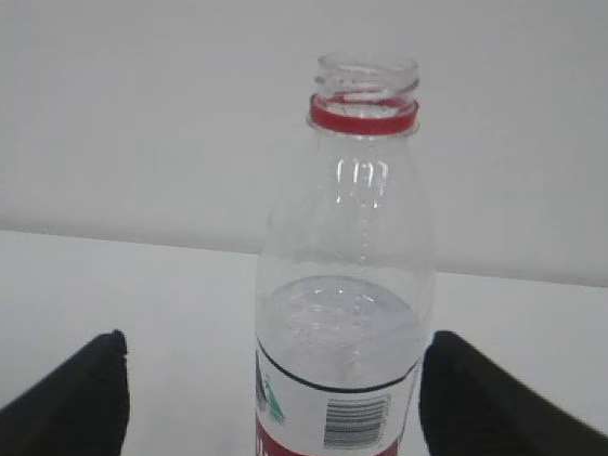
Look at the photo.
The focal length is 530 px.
Measured from the camera, the bottle seen at (345,265) is 16.5 cm away.
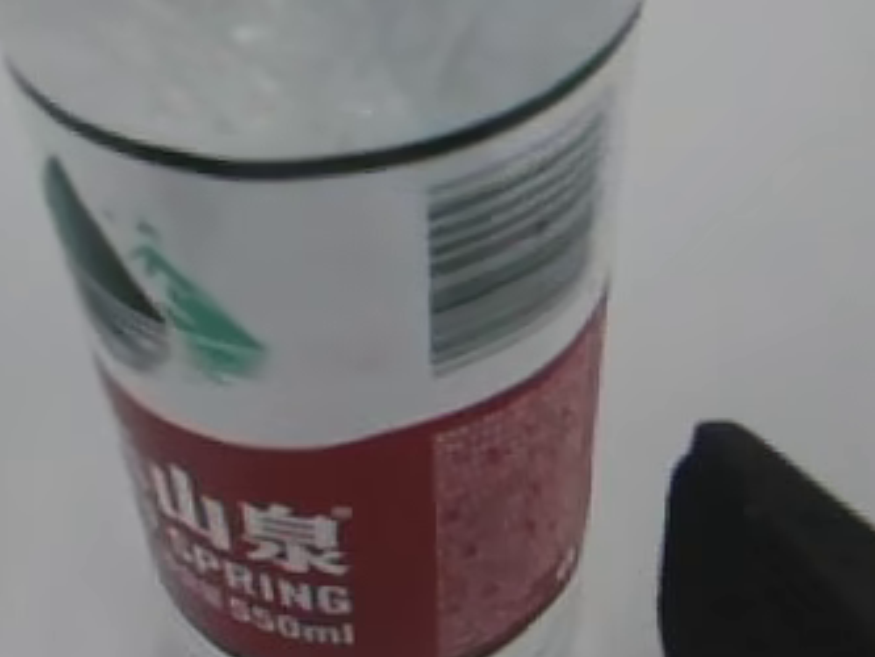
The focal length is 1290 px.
Measured from the camera, the bottle seen at (337,137) is 10.5 cm away.
